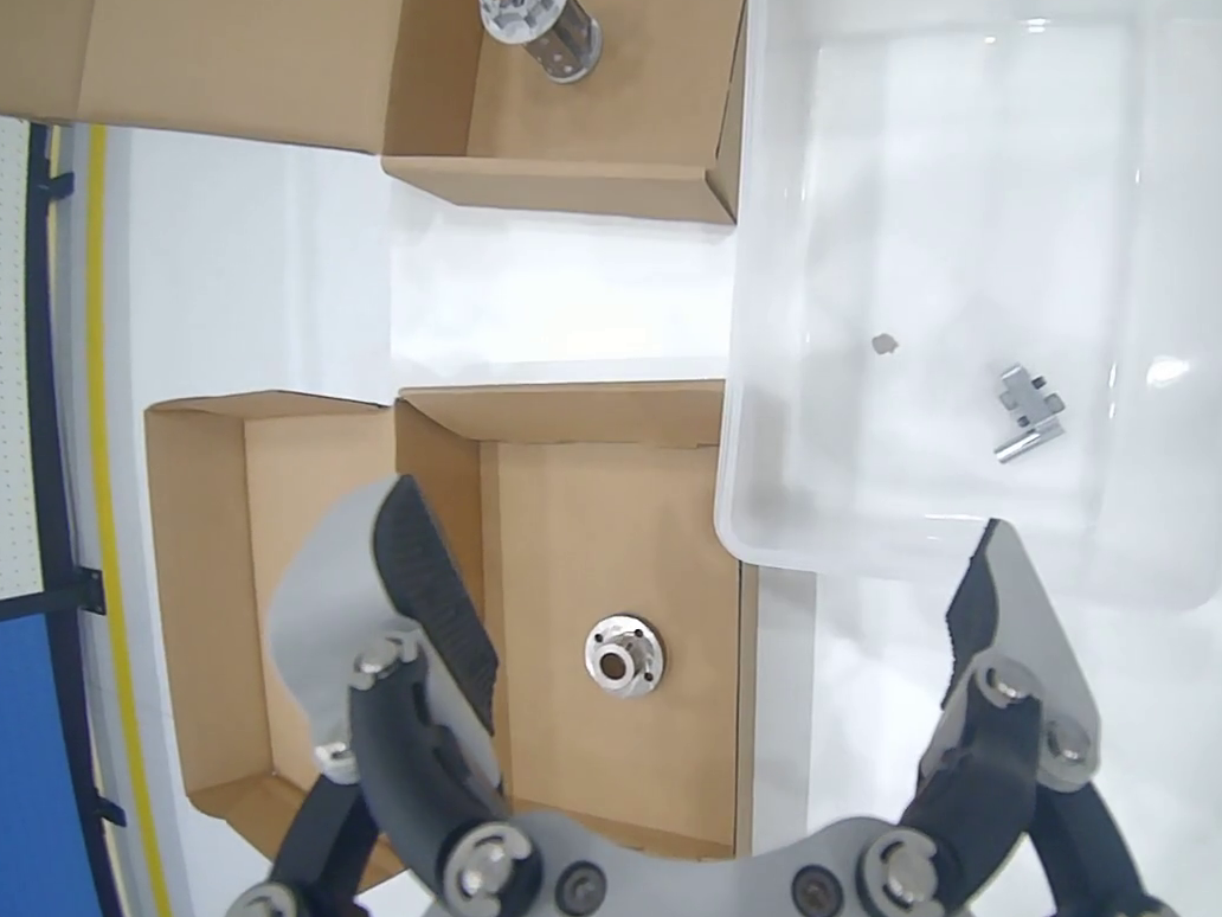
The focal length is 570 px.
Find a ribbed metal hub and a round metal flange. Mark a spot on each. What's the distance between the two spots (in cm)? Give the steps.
Ribbed metal hub: pixel (535, 19), depth ≈ 29.5 cm
Round metal flange: pixel (624, 655), depth ≈ 35.7 cm
Difference across the image ≈ 36.1 cm
Depth difference = 35.7 − 29.5 = 6.2 cm
Total distance = √(difference across the image² + depth difference²) = √(36.1² + 6.2²) = 36.6 cm
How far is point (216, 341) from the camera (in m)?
1.205
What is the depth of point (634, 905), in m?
0.058
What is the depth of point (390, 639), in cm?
8.4
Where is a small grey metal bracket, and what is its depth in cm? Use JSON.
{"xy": [1030, 416], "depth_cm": 28.7}
